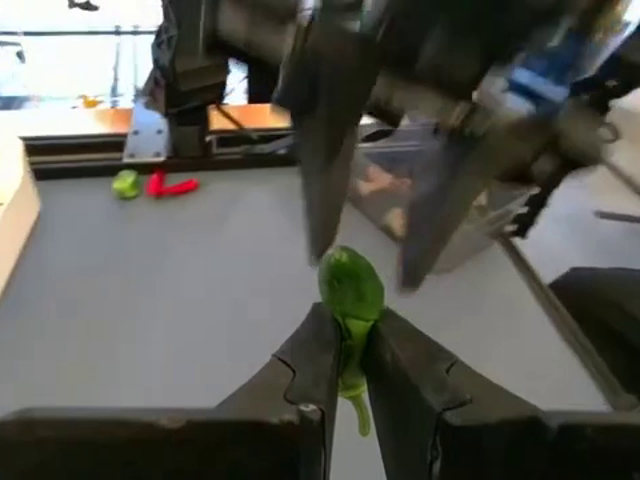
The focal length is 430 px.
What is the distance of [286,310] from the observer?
0.423 meters

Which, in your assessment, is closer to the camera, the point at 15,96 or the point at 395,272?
the point at 395,272

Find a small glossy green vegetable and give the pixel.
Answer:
(351, 288)

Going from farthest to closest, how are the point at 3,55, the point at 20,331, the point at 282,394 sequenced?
the point at 3,55
the point at 20,331
the point at 282,394

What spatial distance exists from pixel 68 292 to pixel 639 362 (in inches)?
25.74

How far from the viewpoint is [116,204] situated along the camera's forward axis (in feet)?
1.647

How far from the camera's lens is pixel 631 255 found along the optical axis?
1735 millimetres

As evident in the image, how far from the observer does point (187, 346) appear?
1.262 feet

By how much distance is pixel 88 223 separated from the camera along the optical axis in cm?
47.7

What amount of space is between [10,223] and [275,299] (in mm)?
268

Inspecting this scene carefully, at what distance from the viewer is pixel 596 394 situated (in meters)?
0.393

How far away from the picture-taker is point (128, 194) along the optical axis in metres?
0.502

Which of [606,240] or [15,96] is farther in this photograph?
[15,96]

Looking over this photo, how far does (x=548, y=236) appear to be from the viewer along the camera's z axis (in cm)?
176.7

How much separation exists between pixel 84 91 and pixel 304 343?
2.522 m

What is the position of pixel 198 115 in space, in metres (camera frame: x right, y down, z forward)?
(-0.148, -0.151, 0.523)

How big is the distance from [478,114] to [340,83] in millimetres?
66

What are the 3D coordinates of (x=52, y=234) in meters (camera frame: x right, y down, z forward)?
(-0.289, -0.006, 0.460)
